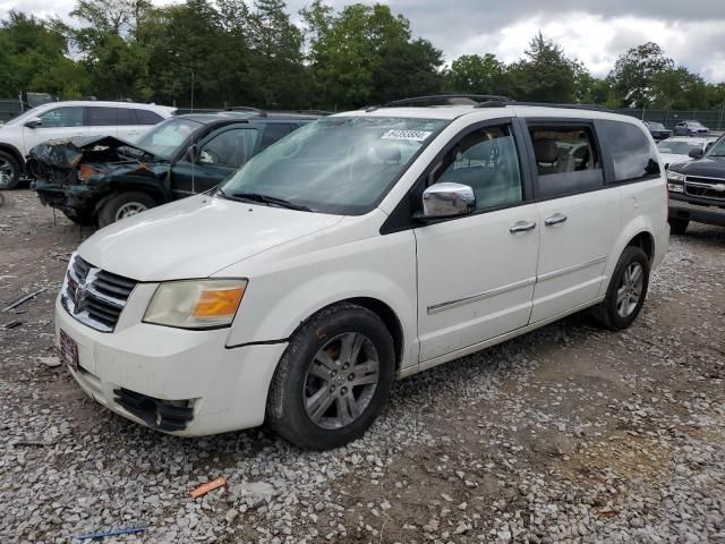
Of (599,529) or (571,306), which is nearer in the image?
(599,529)

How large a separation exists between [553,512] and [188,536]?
5.33 ft

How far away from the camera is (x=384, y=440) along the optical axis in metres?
3.32

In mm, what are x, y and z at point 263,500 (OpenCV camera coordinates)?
(-454, 1045, 2787)

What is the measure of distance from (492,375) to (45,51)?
214 ft

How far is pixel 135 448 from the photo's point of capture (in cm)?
313

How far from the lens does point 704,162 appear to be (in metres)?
9.45

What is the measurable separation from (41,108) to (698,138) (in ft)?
46.5

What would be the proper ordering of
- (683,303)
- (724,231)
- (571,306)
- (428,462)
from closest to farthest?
(428,462)
(571,306)
(683,303)
(724,231)

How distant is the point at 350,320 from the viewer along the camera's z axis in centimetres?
302

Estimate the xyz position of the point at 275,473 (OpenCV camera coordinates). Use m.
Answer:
(-0.42, 0.99, 2.98)

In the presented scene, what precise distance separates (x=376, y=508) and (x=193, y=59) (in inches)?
2116

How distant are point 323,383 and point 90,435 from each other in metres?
1.29

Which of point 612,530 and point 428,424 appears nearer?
point 612,530

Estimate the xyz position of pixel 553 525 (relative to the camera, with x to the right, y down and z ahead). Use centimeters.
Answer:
(85, 113, 272)

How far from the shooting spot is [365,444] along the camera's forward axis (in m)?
3.26

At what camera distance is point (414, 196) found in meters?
3.32

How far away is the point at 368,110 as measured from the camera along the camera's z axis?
4.32 m

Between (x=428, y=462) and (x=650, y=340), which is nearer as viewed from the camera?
(x=428, y=462)

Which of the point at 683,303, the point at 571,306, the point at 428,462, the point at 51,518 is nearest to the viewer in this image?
the point at 51,518

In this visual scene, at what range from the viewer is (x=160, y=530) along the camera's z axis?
2.57 m

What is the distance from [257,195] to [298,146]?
61 centimetres

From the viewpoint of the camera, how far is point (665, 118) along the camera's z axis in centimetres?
4281
